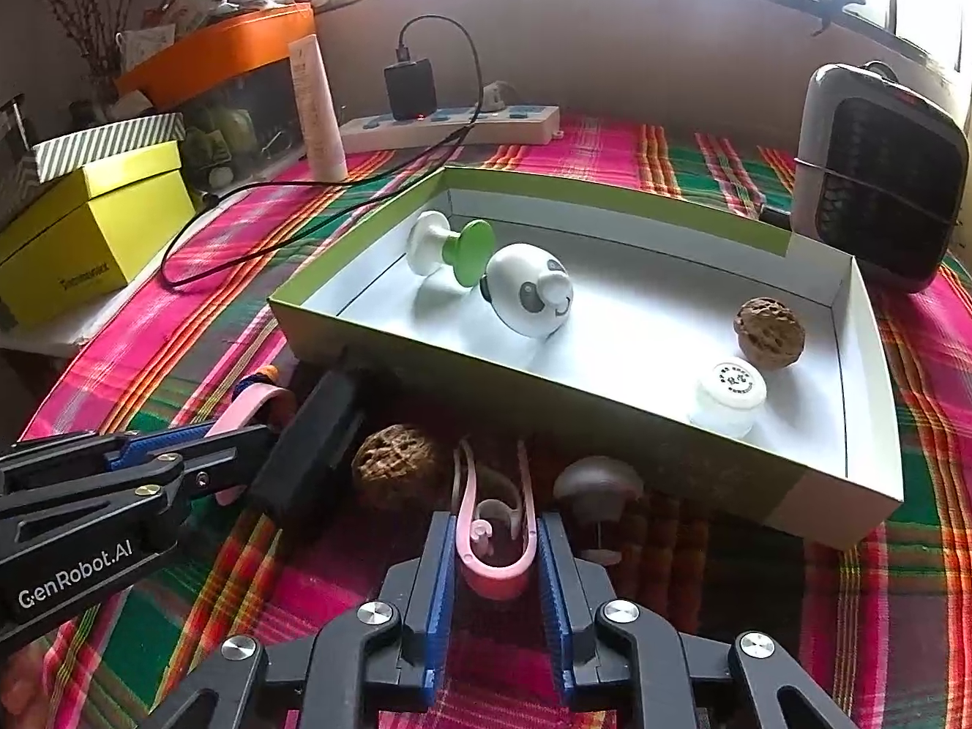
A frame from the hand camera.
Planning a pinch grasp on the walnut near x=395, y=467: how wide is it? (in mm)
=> I'd say 31 mm.
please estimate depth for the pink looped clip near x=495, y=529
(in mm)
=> I'd say 122 mm.
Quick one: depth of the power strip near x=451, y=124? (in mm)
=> It's about 375 mm away.
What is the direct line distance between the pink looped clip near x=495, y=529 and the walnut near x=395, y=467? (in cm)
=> 3.4 cm
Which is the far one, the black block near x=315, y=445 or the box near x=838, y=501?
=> I think the black block.
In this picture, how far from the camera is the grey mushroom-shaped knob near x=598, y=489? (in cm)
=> I'd estimate 11.9 cm.
